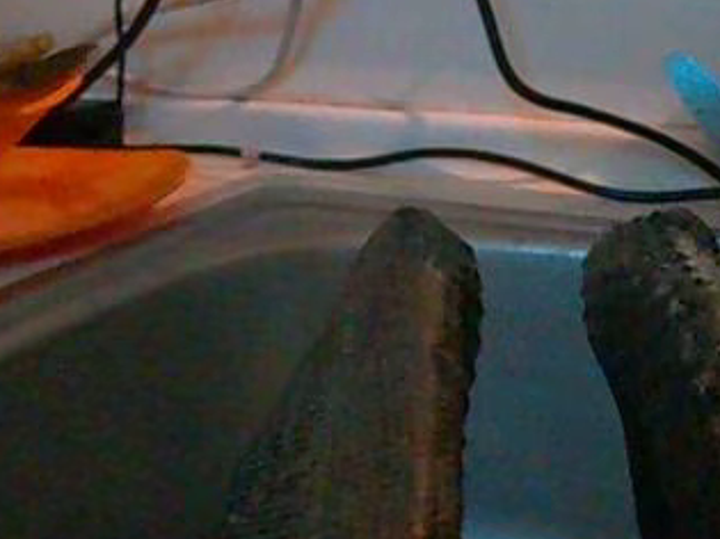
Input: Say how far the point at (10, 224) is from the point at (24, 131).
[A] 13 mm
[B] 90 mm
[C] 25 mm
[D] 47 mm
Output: D
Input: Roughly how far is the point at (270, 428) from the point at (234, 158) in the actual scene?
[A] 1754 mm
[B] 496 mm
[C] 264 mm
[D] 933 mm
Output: B
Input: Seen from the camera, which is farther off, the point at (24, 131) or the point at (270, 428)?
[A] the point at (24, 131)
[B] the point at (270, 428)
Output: A
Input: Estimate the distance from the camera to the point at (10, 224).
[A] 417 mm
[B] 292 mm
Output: A
